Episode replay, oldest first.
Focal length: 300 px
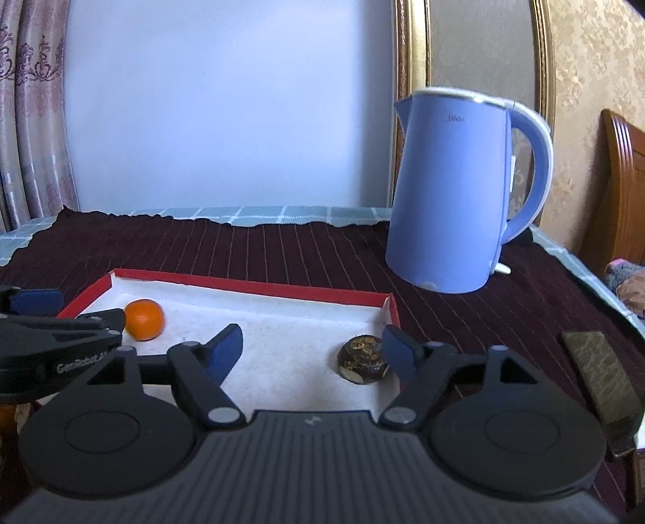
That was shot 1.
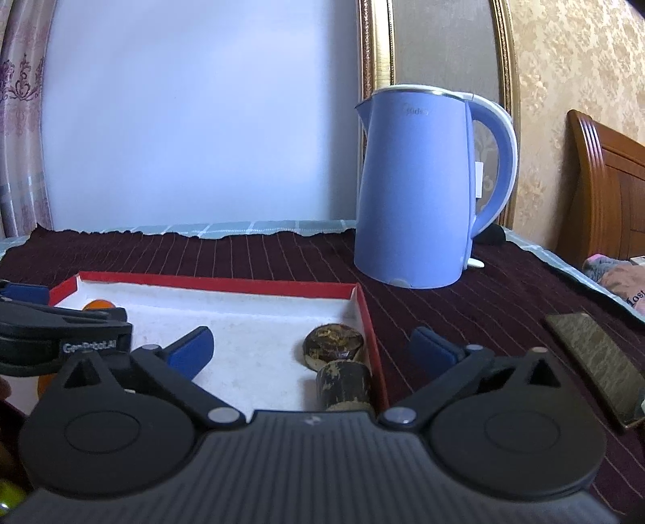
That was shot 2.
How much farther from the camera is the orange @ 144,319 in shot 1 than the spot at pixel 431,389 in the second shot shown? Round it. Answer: 17 centimetres
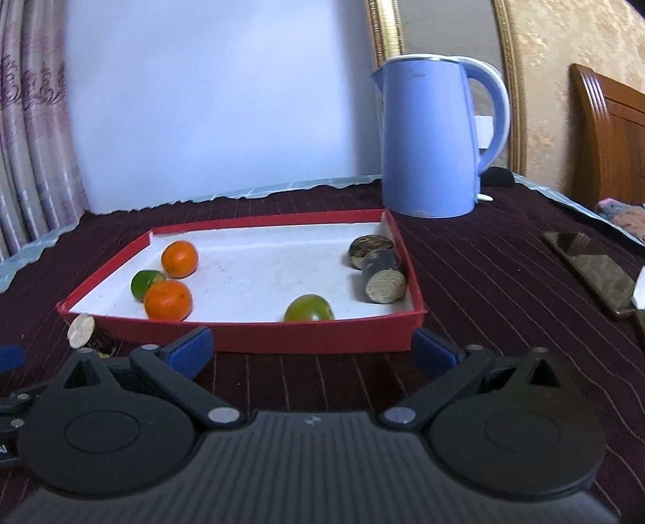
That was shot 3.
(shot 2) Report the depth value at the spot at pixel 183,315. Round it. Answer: 27 centimetres
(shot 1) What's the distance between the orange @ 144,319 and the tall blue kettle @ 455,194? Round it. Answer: 34 centimetres
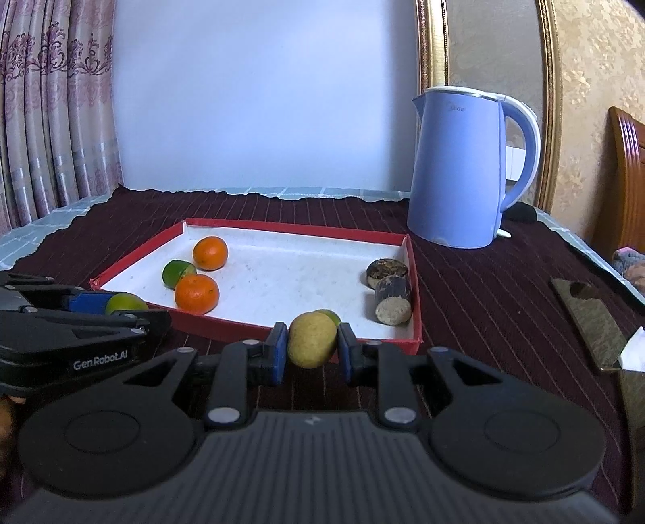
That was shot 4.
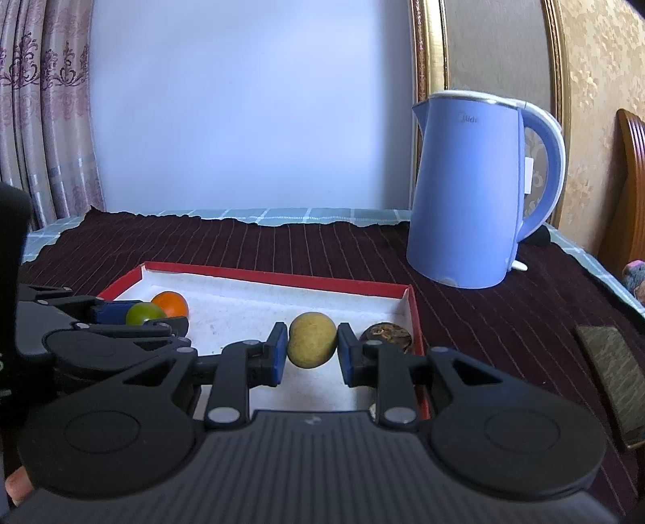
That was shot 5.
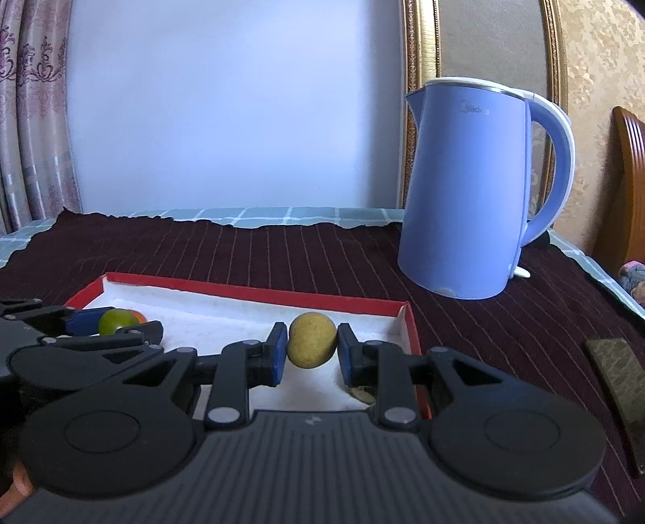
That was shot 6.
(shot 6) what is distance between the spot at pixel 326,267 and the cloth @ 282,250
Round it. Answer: 7 centimetres
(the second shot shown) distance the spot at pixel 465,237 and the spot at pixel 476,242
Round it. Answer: 15 centimetres
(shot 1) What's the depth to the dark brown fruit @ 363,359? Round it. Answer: 21 centimetres
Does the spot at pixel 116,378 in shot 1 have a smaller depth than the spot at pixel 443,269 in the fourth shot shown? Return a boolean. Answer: true
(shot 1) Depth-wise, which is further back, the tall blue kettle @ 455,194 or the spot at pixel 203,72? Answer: the spot at pixel 203,72
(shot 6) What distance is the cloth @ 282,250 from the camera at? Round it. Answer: 41 centimetres
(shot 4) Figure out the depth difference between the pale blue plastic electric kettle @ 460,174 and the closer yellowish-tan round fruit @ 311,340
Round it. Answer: 25 centimetres
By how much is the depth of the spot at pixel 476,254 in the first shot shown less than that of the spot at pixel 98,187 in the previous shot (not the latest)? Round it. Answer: 71 centimetres
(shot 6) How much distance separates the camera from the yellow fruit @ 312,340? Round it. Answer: 13 centimetres
